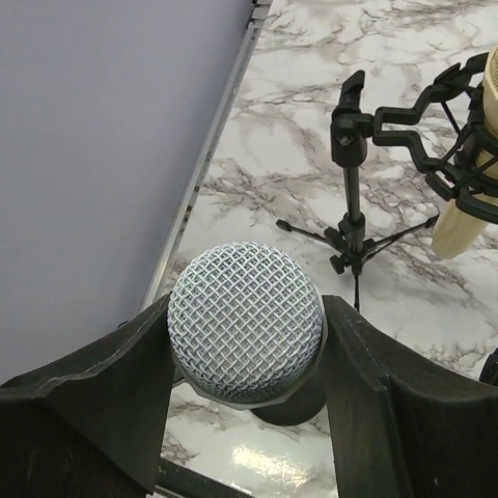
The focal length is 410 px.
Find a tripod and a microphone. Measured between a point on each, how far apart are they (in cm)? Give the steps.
Tripod: at (351, 127), depth ≈ 20.8 cm
Microphone: at (247, 329), depth ≈ 11.7 cm
Difference across the image ≈ 9.9 cm
Depth difference = 20.8 - 11.7 = 9.1 cm
Total distance = √(difference across the image² + depth difference²) = √(9.9² + 9.1²) = 13.4 cm
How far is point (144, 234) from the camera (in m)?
0.550
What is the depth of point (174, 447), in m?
0.479
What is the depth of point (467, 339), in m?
0.447
